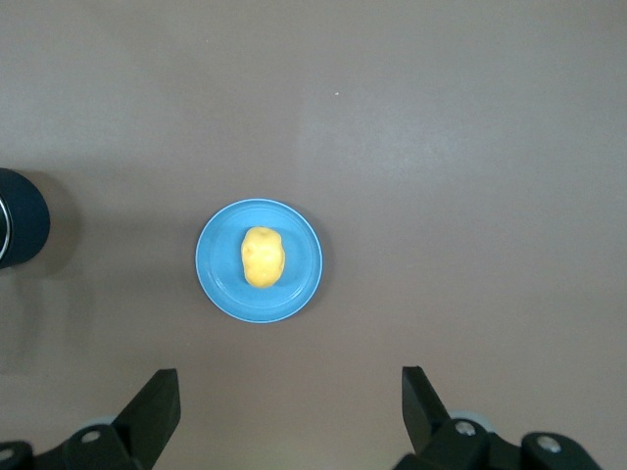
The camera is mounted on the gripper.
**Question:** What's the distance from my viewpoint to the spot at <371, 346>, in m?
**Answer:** 0.629 m

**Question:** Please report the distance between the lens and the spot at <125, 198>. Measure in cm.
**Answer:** 60.2 cm

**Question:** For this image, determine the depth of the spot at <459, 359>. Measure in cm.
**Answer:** 62.9 cm

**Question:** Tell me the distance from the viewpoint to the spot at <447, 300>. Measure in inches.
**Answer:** 24.2 in

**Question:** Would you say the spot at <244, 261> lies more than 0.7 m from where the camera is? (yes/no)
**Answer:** no

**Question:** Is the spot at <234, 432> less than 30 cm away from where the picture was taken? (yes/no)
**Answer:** no

